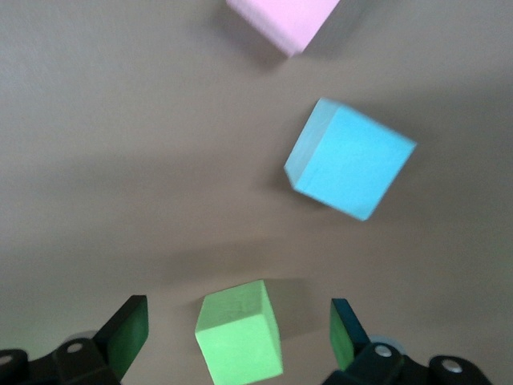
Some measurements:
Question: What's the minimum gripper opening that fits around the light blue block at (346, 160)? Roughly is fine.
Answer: ~0.07m

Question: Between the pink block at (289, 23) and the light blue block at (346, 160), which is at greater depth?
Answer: the light blue block

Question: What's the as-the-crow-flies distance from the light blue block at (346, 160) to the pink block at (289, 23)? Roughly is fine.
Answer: ~0.09m

